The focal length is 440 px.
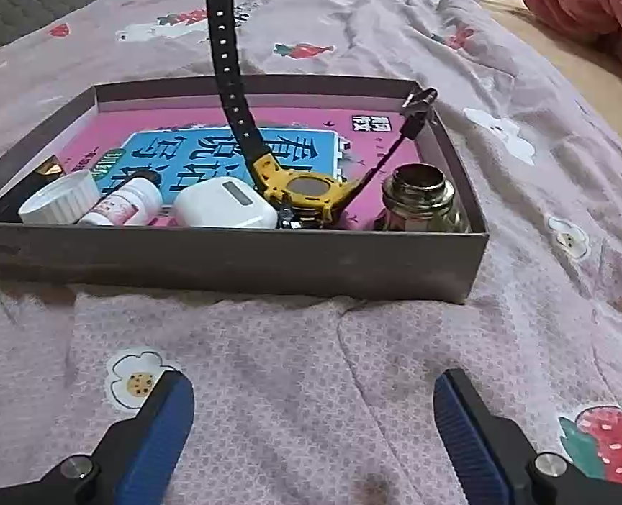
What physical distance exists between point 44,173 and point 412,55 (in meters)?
0.45

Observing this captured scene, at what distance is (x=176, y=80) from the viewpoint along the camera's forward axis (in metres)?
0.37

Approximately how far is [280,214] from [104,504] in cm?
16.9

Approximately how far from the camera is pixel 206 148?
1.020 feet

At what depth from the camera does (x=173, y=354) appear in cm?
18.6

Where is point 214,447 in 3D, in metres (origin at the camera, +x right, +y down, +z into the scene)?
(-0.037, 0.074, 0.153)

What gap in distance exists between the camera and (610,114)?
46.4cm

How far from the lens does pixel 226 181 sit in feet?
0.76

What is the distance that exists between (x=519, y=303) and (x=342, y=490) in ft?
0.39

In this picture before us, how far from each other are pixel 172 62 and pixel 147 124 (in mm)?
166

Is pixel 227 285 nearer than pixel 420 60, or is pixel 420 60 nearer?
pixel 227 285

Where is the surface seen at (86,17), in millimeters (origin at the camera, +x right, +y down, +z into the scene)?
(-426, -448, 675)

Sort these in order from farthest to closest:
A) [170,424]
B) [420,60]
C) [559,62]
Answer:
[559,62], [420,60], [170,424]

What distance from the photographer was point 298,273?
0.20m

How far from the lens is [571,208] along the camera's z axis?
0.26 meters

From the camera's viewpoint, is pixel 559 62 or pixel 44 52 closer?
pixel 44 52

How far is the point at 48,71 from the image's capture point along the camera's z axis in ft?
1.57
